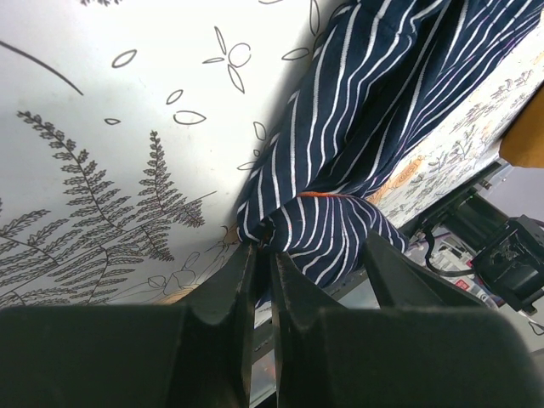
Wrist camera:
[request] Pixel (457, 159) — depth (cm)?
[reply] Around 31.3 cm
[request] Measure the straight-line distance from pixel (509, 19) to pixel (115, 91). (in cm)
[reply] Around 14.0 cm
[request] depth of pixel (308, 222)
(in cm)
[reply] Around 13.2 cm
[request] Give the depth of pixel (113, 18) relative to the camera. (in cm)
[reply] Around 6.3 cm
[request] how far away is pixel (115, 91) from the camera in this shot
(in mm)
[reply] Around 72 mm
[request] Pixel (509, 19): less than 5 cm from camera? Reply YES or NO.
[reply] NO
